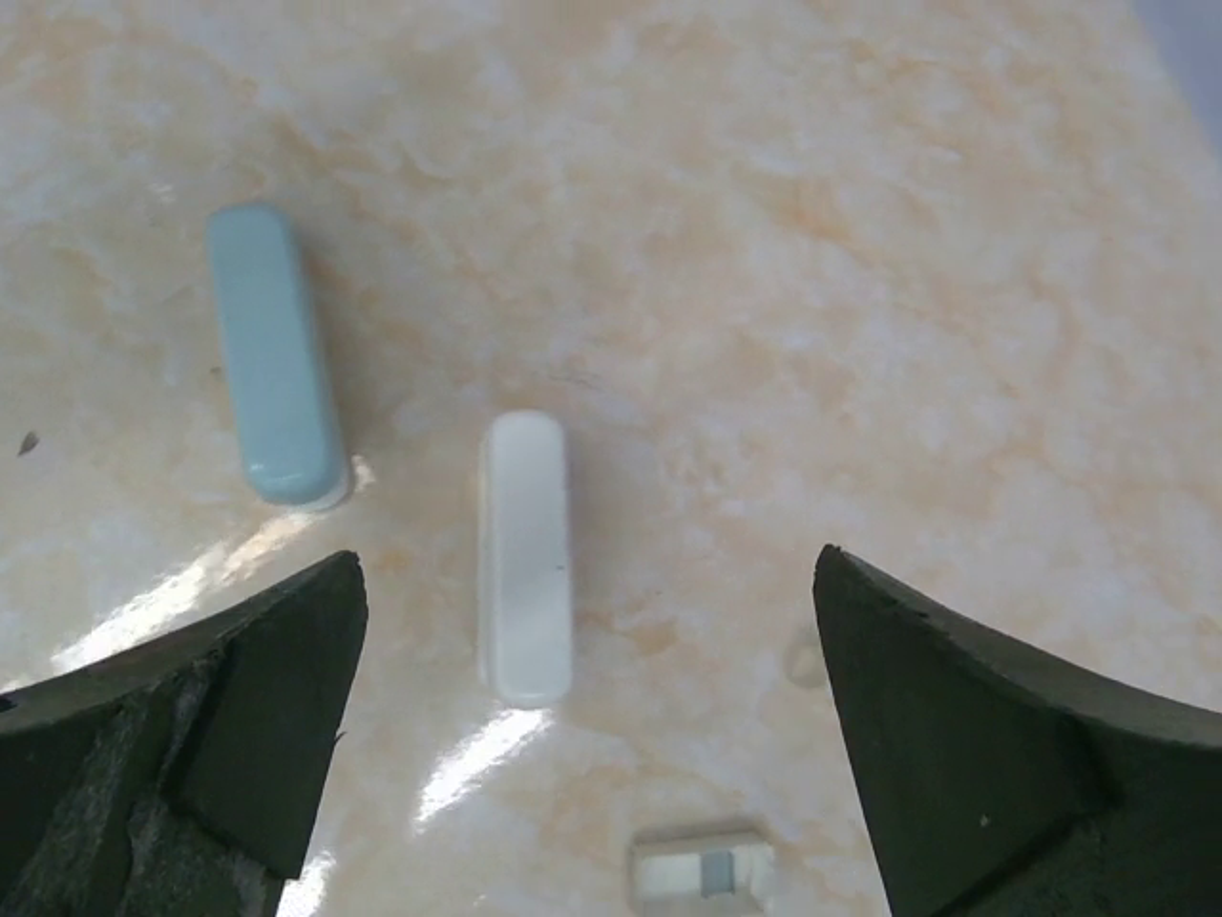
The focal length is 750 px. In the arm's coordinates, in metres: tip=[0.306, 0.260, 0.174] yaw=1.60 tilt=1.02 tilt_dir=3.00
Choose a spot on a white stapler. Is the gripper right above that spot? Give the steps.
White stapler: pixel (526, 558)
Spot straight below the gripper: (507, 561)
Error right in the picture ≈ 0.007 m
Error up in the picture ≈ 0.001 m
Picture right, in the arm's axes = (cos(yaw), sin(yaw)) = (cos(1.60), sin(1.60)) = (-0.029, 1.000)
Picture up, in the arm's axes = (-sin(yaw), cos(yaw)) = (-1.000, -0.029)
Move = error right · picture right + error up · picture up = 0.007 · (-0.029, 1.000) + 0.001 · (-1.000, -0.029) = (-0.001, 0.007) m
New position = tip + move = (0.306, 0.260) + (-0.001, 0.007) = (0.305, 0.267) m
Distance to move = √((-0.001)² + 0.007²) = 0.007 m
Lined up (within 0.02 m)? 0.007 < 0.02, so yes
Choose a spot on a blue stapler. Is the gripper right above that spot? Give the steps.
Blue stapler: pixel (277, 354)
Spot straight below the gripper: (507, 561)
Error right in the picture ≈ -0.076 m
Error up in the picture ≈ 0.065 m
Picture right, in the arm's axes = (cos(yaw), sin(yaw)) = (cos(1.60), sin(1.60)) = (-0.029, 1.000)
Picture up, in the arm's axes = (-sin(yaw), cos(yaw)) = (-1.000, -0.029)
Move = error right · picture right + error up · picture up = -0.076 · (-0.029, 1.000) + 0.065 · (-1.000, -0.029) = (-0.063, -0.078) m
New position = tip + move = (0.306, 0.260) + (-0.063, -0.078) = (0.243, 0.182) m
Distance to move = √((-0.063)² + (-0.078)²) = 0.100 m
Lined up (within 0.02 m)? 0.100 ≥ 0.02, so no
